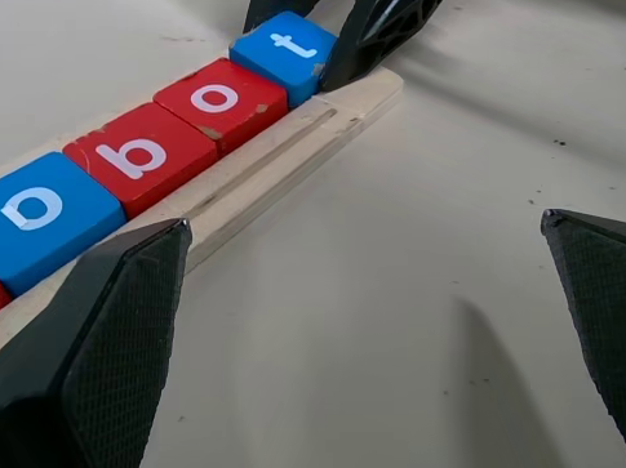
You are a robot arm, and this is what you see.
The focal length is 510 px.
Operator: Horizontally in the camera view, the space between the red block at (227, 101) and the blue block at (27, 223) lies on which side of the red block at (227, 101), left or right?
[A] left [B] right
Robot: [A] left
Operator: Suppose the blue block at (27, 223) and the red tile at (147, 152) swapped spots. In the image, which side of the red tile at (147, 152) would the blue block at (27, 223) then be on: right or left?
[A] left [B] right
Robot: [B] right
